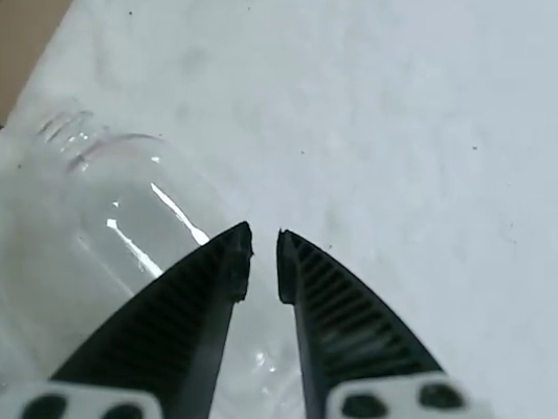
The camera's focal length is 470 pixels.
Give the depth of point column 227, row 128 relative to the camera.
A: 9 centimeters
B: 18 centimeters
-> B: 18 centimeters
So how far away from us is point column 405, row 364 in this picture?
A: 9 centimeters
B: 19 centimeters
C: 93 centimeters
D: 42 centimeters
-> A: 9 centimeters
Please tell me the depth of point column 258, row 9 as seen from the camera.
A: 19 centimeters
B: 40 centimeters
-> A: 19 centimeters
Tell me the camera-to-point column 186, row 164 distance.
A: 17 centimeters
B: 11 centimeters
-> A: 17 centimeters
